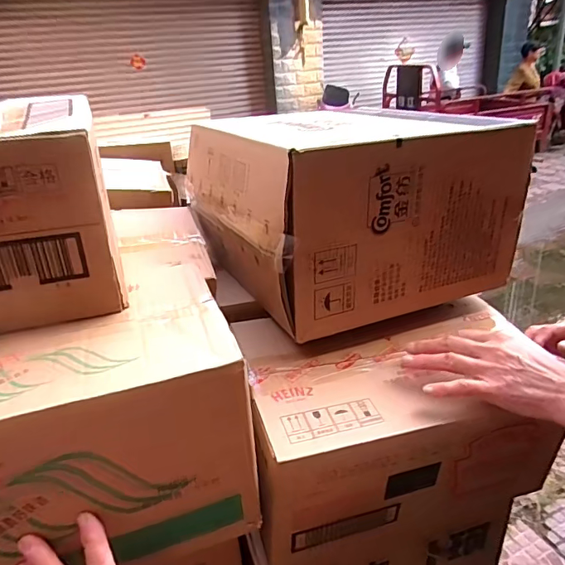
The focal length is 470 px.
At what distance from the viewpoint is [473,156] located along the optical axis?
0.548m

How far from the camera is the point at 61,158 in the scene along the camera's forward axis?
0.378 metres

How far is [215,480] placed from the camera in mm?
398

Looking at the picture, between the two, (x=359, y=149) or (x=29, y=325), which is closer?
(x=29, y=325)

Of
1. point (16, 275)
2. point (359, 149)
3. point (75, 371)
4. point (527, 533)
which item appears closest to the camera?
point (75, 371)

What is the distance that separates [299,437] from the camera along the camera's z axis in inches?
17.83

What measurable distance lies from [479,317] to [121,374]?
0.493 meters

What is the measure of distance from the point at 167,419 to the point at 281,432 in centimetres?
13.0

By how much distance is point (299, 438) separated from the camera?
1.483 ft

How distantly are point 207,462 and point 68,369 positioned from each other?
0.447 feet

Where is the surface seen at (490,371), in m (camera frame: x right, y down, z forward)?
(0.210, 0.090, 0.473)

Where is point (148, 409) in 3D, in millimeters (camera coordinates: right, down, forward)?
(-103, 97, 359)

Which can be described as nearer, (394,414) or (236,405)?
(236,405)

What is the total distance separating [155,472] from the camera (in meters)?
0.380

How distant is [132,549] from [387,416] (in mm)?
267

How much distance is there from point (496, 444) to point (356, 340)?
19.6cm

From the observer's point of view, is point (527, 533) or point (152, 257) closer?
point (152, 257)

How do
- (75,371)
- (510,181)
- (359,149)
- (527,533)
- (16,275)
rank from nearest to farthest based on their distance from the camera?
(75,371), (16,275), (359,149), (510,181), (527,533)

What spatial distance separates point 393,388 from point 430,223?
19.9 cm

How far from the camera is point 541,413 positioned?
1.516 ft

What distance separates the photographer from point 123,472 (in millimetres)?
370

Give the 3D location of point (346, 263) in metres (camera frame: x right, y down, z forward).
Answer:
(0.072, -0.021, 0.528)

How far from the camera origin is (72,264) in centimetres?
41.6
